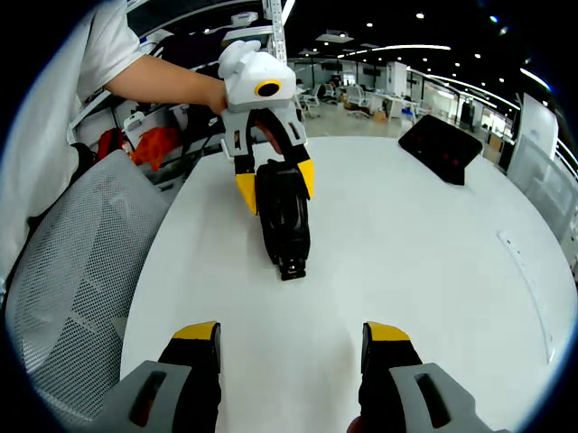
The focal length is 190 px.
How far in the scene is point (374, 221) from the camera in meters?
0.24

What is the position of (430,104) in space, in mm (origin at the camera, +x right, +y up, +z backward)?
(3749, 3390, -3315)

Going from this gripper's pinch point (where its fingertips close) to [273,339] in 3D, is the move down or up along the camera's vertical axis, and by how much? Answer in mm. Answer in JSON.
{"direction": "down", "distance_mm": 30}

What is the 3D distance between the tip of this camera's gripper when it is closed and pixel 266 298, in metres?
0.05

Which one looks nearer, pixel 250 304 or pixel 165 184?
pixel 250 304

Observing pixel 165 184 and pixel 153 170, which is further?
pixel 165 184

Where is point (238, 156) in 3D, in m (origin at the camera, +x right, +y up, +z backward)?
(-0.061, 0.082, -0.199)

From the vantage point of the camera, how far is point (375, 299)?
6.31 inches

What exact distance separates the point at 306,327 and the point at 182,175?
143.0cm

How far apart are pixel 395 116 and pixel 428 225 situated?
4.42 metres

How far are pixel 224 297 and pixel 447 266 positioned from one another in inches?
9.95

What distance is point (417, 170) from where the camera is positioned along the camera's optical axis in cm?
35.2

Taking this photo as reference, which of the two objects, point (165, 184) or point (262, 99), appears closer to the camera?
point (262, 99)

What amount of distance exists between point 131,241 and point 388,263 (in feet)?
1.17

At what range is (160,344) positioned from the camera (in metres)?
0.13

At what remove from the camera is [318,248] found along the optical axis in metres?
0.22

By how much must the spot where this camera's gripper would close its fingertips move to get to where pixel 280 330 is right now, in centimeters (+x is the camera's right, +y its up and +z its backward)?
(-1.4, -2.4, -2.0)

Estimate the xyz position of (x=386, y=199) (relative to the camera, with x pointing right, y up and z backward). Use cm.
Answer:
(14.9, 4.6, -27.3)

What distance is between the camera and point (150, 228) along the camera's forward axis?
26.1cm

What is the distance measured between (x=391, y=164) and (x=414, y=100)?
5.62m

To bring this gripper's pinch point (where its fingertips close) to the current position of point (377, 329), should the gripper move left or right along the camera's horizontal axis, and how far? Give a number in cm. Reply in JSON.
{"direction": "right", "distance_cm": 4.2}

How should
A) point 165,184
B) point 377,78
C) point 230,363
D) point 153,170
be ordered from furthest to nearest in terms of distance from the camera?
point 377,78 > point 165,184 > point 153,170 > point 230,363

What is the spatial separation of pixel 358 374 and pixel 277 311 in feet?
0.29

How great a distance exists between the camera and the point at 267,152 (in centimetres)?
45.0

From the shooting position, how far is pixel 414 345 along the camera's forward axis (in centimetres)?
11.7

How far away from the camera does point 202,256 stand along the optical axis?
214 millimetres

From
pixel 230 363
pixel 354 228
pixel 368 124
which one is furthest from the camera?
pixel 368 124
